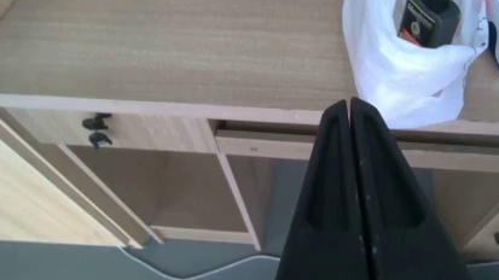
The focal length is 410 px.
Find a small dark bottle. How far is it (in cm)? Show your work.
Position in the image: (431, 13)
Endpoints: (408, 0), (459, 13)
Size in pixels = √((459 − 408)² + (13 − 0)²) = 53 px
Real size ≈ 6.2 cm
Depth = focal length × real size / size in pixels = 410 × 6.2 / 53 = 48.0 cm
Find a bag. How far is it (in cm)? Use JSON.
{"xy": [410, 76], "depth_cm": 40.9}
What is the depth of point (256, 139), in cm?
59.2
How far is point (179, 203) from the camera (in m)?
1.060
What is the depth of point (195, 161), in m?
1.133
